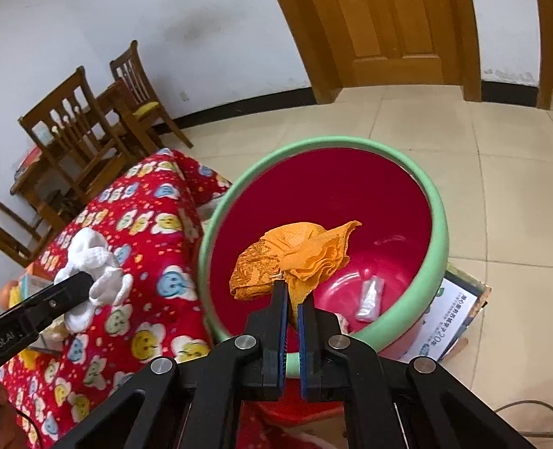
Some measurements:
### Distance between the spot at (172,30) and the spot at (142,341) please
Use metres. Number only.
2.063

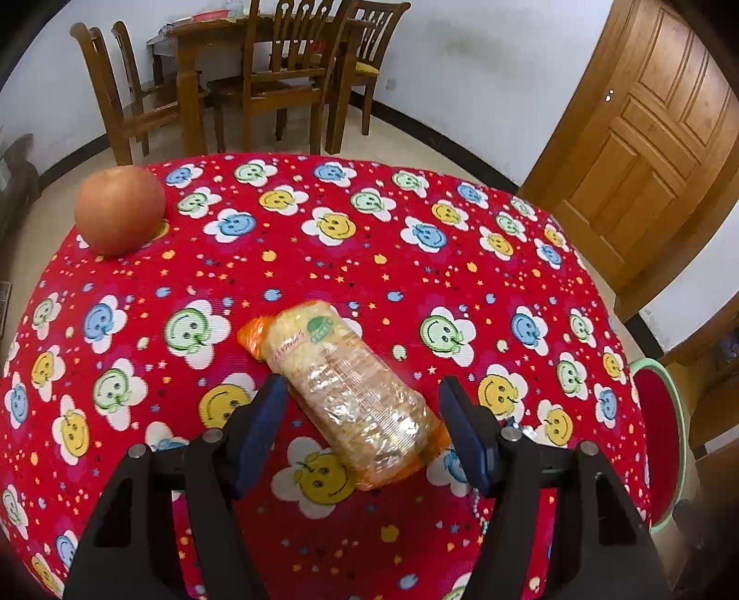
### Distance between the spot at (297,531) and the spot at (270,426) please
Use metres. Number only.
0.056

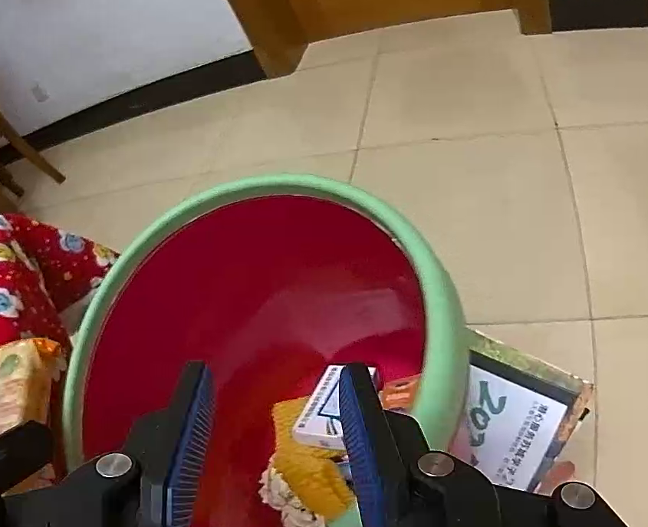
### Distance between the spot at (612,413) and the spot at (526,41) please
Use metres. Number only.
1.101

